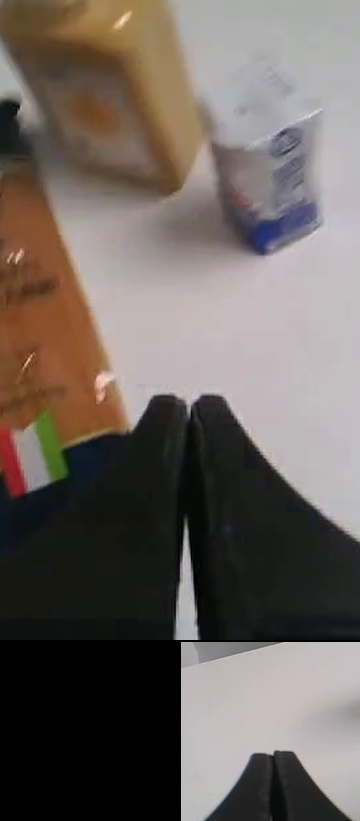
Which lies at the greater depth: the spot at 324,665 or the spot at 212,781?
the spot at 324,665

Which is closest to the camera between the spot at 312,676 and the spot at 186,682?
the spot at 312,676

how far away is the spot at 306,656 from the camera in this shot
60.2 cm

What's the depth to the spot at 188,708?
60.4 cm

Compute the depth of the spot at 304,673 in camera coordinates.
56.0 cm

